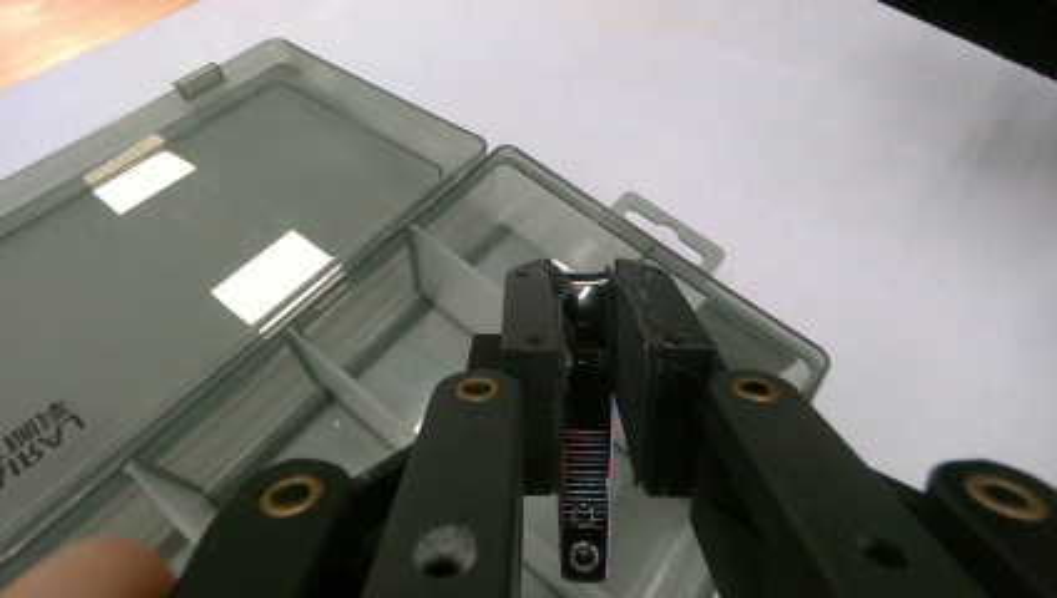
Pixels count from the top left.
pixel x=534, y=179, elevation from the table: 3.7 cm.
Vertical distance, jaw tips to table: 8.8 cm.
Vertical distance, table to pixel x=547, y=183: 3.8 cm.
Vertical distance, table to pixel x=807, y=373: 3.8 cm.
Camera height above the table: 18.5 cm.
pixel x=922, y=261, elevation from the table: 0.0 cm.
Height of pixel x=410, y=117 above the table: 2.4 cm.
